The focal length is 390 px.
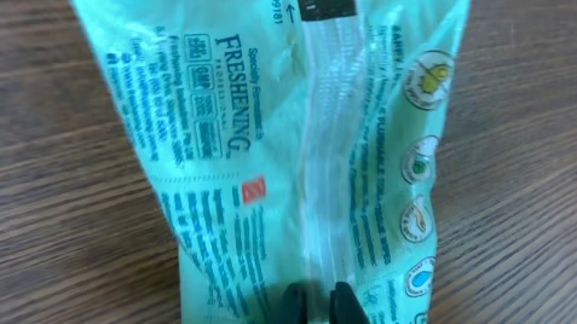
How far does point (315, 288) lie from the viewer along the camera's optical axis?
0.105 meters

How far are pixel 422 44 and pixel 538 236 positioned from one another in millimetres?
133

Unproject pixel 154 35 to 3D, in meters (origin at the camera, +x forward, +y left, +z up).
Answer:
(0.094, 0.031, 0.029)

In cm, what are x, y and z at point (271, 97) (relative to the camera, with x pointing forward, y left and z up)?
(10.4, 0.4, 1.7)

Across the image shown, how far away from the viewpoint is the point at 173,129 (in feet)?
0.324

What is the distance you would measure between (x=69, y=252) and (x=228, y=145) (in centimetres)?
4.5

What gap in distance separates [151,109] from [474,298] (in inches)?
6.23

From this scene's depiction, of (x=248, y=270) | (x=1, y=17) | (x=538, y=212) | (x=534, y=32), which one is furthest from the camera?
(x=538, y=212)

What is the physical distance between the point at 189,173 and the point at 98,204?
2.2cm

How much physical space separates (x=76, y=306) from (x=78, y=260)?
0.012m

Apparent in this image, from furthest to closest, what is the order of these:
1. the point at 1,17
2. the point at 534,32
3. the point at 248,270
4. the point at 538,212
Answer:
1. the point at 538,212
2. the point at 534,32
3. the point at 248,270
4. the point at 1,17

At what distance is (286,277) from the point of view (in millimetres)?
106

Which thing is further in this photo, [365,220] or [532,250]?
[532,250]

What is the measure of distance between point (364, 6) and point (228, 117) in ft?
0.163

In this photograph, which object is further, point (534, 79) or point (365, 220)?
point (534, 79)

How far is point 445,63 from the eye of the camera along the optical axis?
122 mm

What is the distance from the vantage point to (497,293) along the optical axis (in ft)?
0.589

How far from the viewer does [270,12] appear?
3.99 inches

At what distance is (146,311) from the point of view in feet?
0.352

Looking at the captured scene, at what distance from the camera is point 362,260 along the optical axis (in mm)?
113

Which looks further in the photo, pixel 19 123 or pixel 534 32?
pixel 534 32

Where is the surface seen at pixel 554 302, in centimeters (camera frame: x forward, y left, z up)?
(20.6, -14.9, -7.9)

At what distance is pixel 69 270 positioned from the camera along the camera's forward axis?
0.320 ft
